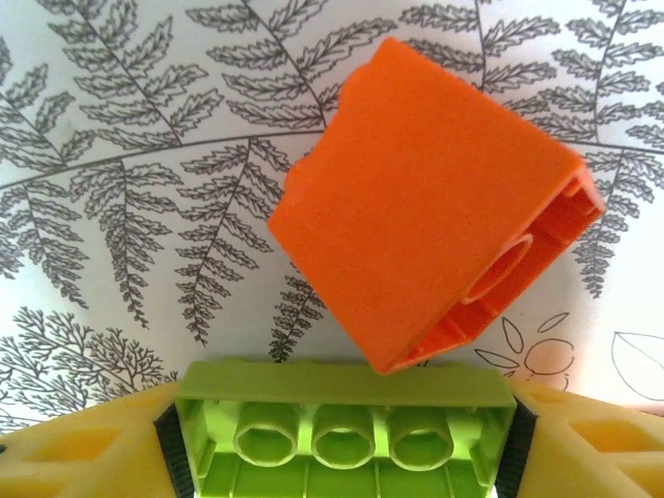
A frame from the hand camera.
**If you moved straight from the lens to each object at the same pace, which trip, to the light green lego seen at 342,411 or the orange lego seen at 426,197, would be quicker?**
The orange lego.

**If this were one lens of a stereo pair, which would show the smaller disparity between left and right images: the orange lego seen at 426,197 or the light green lego seen at 342,411?**
The light green lego.

